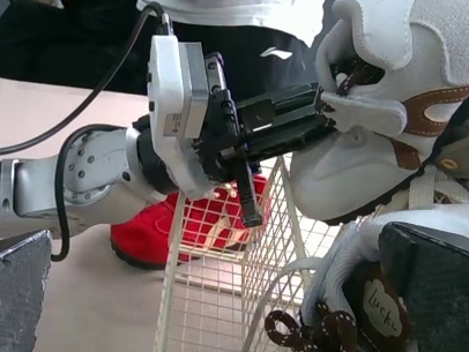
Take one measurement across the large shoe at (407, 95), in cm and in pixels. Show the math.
Physical size ≈ 6.5 cm
Opposite edges: (317, 74), (459, 107)
Apparent size = √((459 - 317)² + (107 - 74)²) = 146 px
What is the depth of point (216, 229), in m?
0.39
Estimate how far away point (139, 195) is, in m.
0.30
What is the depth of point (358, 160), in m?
0.23
